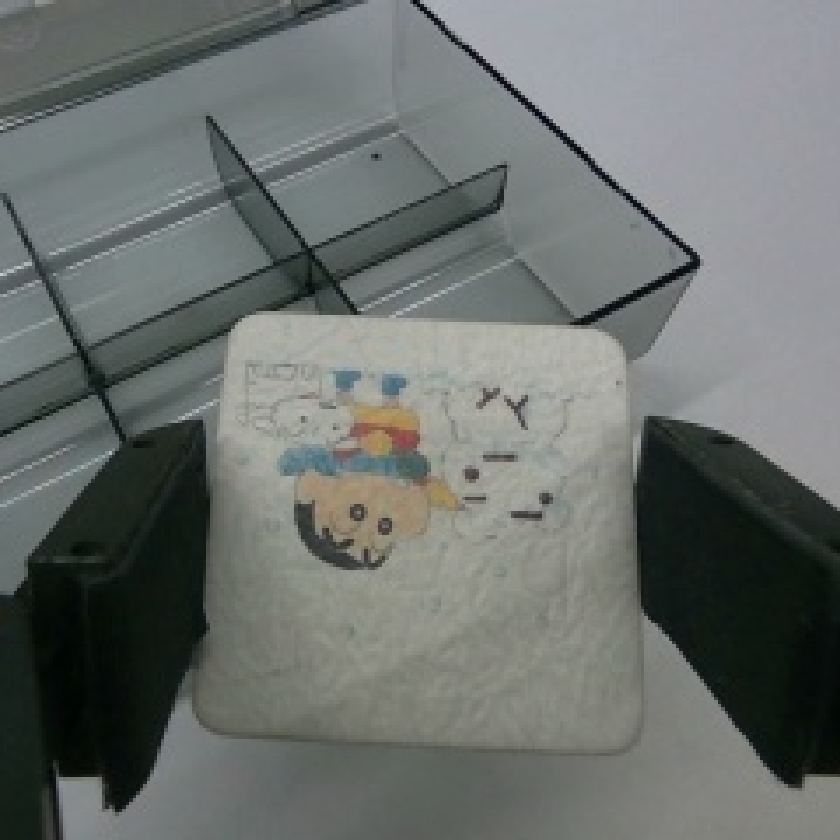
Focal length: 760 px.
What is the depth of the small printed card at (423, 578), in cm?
9.1
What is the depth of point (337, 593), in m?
0.089
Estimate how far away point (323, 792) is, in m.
0.149
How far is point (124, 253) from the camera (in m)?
0.217
